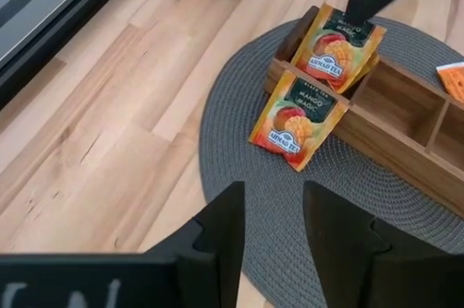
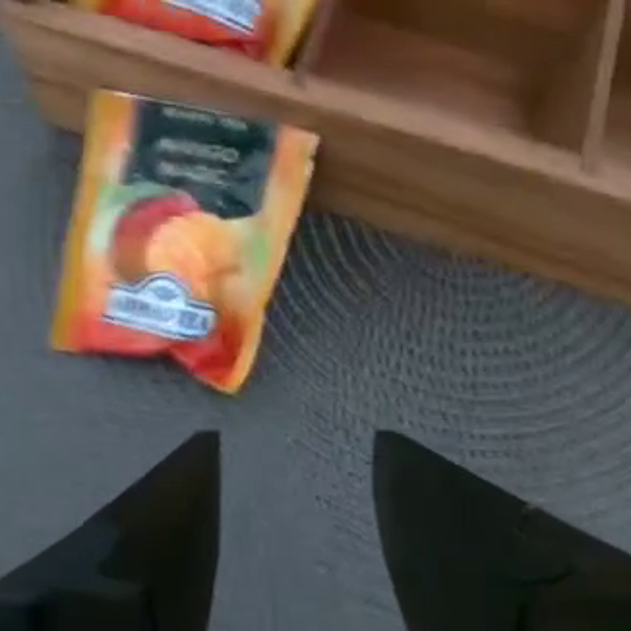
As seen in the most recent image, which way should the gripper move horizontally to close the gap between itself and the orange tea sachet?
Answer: left
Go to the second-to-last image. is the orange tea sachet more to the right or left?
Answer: right
